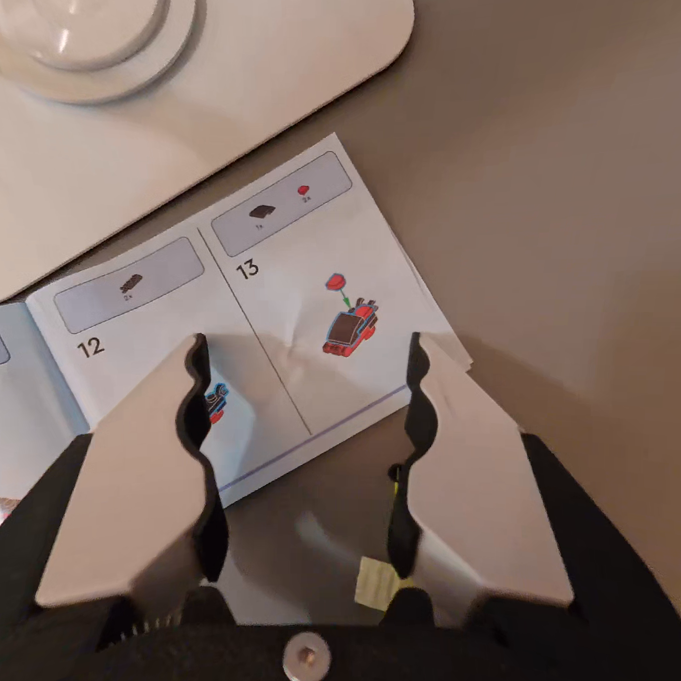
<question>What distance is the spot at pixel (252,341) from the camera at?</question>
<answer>I'd estimate 14.8 cm.</answer>
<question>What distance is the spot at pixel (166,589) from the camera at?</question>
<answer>I'd estimate 5.9 cm.</answer>
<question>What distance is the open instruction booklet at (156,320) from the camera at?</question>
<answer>I'd estimate 14.4 cm.</answer>
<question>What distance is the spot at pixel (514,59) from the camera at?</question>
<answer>I'd estimate 18.5 cm.</answer>
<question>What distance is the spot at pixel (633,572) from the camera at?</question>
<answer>I'd estimate 6.4 cm.</answer>
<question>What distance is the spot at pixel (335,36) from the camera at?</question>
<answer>I'd estimate 17.7 cm.</answer>
